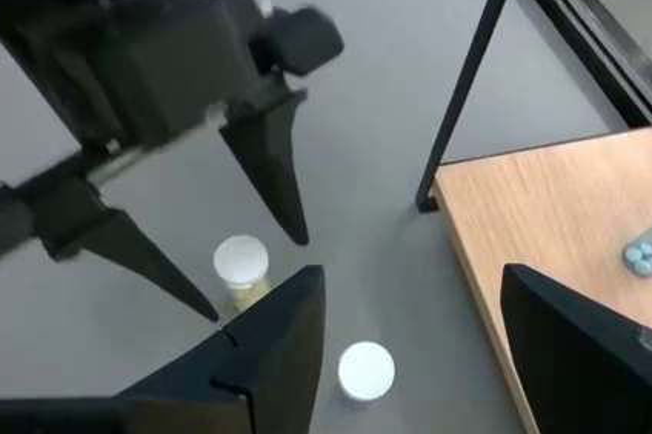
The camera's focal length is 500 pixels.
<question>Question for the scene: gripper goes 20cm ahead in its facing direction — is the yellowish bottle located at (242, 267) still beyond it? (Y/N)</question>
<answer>N.</answer>
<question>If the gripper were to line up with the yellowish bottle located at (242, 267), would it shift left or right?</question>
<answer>left</answer>
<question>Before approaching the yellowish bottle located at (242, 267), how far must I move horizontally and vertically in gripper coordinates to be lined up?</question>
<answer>8.1cm to the left, 6.1cm down.</answer>
